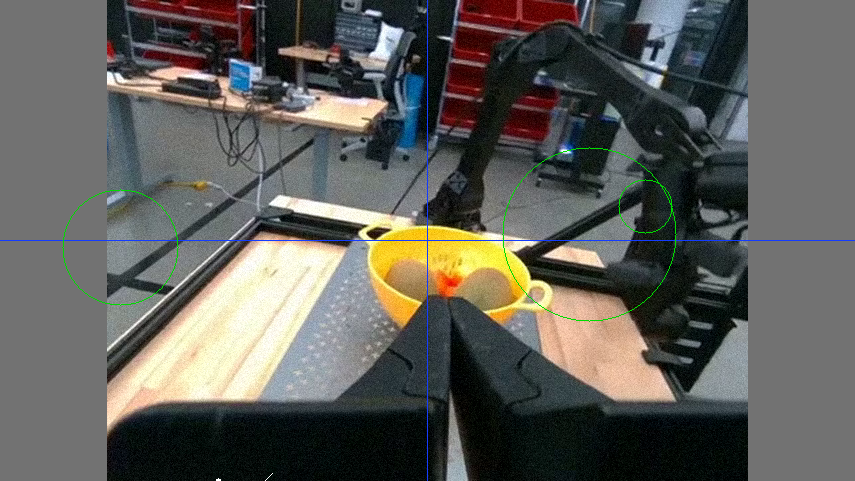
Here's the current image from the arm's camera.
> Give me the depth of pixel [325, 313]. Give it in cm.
Close to 42 centimeters.
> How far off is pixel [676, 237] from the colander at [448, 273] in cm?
28 centimeters or so.
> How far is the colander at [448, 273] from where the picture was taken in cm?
The camera is 46 centimeters from the colander at [448, 273].
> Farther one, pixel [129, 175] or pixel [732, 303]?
Pixel [129, 175] is the farther one.
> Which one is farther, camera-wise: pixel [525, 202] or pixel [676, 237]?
It's pixel [525, 202].
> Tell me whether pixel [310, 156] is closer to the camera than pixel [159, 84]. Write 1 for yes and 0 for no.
0
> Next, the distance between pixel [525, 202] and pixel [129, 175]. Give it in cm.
Best guess: 288 centimeters.
